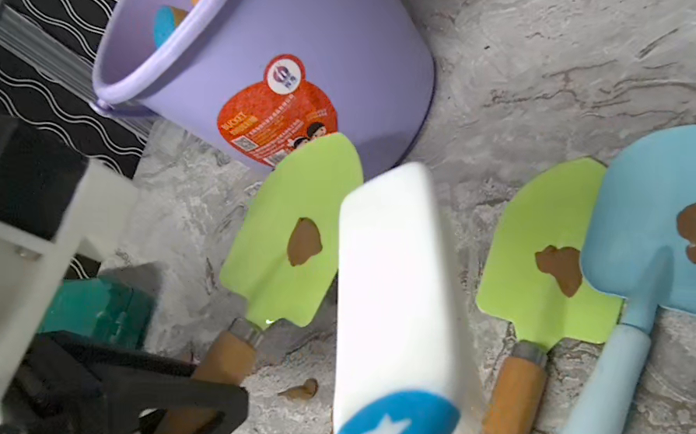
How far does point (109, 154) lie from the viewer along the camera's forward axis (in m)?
0.875

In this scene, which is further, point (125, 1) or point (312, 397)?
point (125, 1)

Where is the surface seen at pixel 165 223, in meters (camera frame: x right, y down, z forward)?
(-0.221, 0.012, 0.658)

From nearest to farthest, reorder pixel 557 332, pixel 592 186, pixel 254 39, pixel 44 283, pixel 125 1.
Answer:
1. pixel 44 283
2. pixel 557 332
3. pixel 592 186
4. pixel 254 39
5. pixel 125 1

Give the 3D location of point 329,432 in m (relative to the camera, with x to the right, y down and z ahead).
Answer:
(-0.012, 0.135, 0.335)

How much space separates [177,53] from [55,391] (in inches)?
7.08

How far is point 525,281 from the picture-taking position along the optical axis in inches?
11.26

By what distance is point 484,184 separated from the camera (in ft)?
1.139

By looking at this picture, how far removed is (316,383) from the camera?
362 millimetres

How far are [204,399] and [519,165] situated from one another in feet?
0.753

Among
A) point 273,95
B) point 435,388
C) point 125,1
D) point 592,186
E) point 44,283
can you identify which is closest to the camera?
point 435,388

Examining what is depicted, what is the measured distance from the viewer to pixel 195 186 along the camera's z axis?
0.651 m

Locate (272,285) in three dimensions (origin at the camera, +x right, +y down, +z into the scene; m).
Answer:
(-0.039, 0.035, 0.274)

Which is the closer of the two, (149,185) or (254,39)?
(254,39)

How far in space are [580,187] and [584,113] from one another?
5.6 cm

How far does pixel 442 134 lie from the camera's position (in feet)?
1.297

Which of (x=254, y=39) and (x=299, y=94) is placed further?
(x=299, y=94)

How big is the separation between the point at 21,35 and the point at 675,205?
850 millimetres

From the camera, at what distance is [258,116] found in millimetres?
348

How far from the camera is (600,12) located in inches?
13.70

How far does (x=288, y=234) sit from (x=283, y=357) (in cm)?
15.2

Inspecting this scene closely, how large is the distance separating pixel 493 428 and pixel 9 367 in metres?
0.197

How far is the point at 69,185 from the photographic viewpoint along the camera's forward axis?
0.625ft
